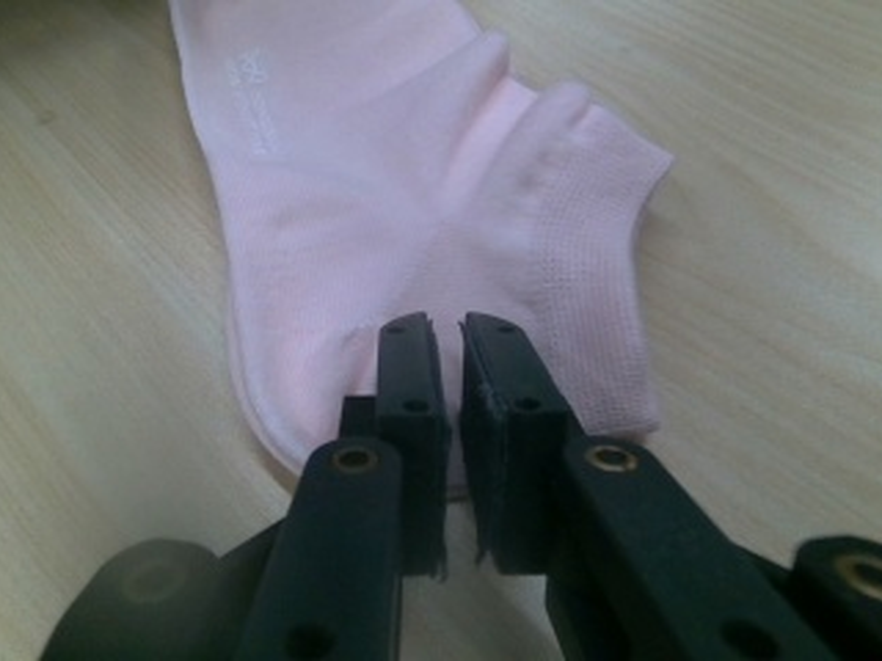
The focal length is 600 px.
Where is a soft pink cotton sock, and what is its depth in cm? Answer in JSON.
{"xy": [431, 191], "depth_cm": 13.1}
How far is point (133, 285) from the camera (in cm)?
13.4
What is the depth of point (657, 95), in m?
0.157
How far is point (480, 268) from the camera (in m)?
0.115
